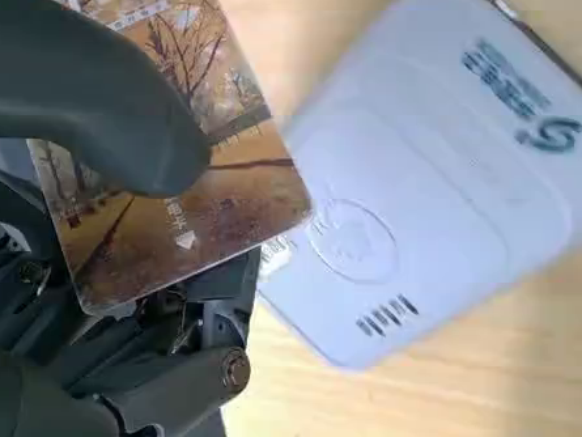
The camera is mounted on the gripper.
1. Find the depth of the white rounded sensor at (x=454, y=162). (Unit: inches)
Estimated at 7.2 inches.
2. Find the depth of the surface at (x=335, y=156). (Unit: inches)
The surface at (x=335, y=156) sits about 7.7 inches away.
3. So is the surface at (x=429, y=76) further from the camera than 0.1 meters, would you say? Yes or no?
Yes.
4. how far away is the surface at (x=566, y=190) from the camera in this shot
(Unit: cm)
17.9 centimeters or so.
